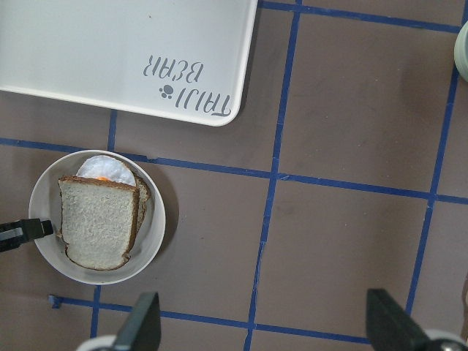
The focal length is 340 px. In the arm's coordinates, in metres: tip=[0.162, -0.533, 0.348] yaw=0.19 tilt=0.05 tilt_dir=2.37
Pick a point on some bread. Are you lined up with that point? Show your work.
Bread: pixel (99, 208)
Spot straight below the gripper: (250, 201)
Error right in the picture ≈ -0.210 m
Error up in the picture ≈ -0.001 m
Picture right, in the arm's axes = (cos(yaw), sin(yaw)) = (cos(0.19), sin(0.19)) = (0.982, 0.189)
Picture up, in the arm's axes = (-sin(yaw), cos(yaw)) = (-0.189, 0.982)
Move = error right × picture right + error up × picture up = -0.210 × (0.982, 0.189) + (-0.001) × (-0.189, 0.982) = (-0.206, -0.041) m
New position = tip + move = (0.162, -0.533) + (-0.206, -0.041) = (-0.044, -0.574) m
Distance to move = √((-0.206)² + (-0.041)²) = 0.210 m
Lined up (within 0.02 m)? 0.210 ≥ 0.02, so no
